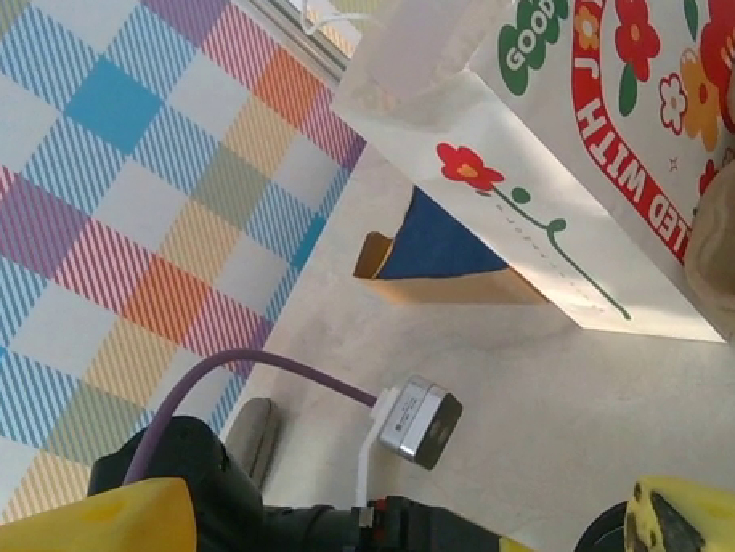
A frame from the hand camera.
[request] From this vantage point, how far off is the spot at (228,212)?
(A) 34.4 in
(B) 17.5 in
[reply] (A) 34.4 in
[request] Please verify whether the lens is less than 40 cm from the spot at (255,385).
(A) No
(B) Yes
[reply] (A) No
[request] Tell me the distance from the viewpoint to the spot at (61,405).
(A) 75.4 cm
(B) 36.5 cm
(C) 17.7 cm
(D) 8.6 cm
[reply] (A) 75.4 cm
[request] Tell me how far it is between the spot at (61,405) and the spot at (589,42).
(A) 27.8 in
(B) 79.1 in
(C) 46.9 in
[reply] (A) 27.8 in
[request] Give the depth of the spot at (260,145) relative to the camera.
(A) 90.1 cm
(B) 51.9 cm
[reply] (A) 90.1 cm
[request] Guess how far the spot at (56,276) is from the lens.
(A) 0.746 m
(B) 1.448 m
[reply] (A) 0.746 m
